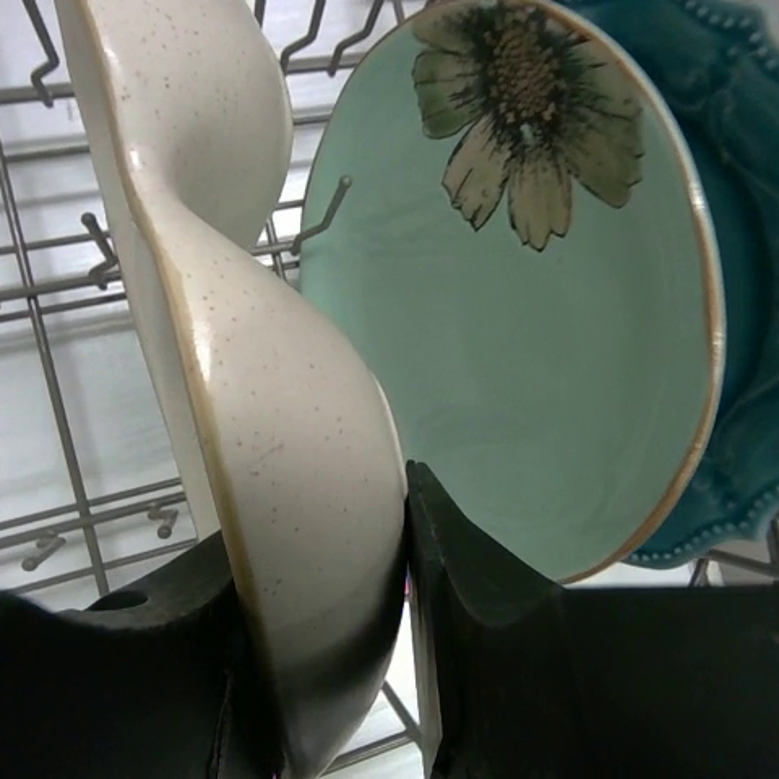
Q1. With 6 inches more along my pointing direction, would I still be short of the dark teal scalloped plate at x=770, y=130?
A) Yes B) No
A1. B) No

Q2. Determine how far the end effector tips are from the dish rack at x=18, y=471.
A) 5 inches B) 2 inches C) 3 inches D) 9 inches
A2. D) 9 inches

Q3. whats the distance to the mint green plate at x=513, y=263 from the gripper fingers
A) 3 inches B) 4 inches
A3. B) 4 inches

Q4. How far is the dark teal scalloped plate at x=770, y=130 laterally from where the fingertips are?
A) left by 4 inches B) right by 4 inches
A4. B) right by 4 inches

